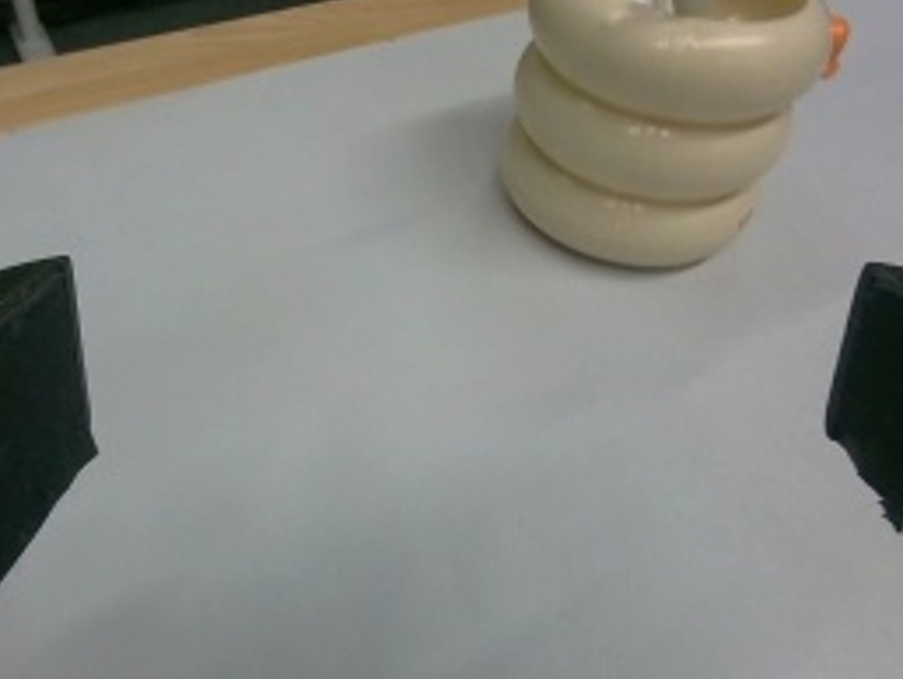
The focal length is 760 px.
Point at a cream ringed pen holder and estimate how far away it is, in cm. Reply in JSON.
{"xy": [656, 92], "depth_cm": 23.9}
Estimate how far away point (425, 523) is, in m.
0.21
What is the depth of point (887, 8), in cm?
50.0
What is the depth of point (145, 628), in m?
0.19
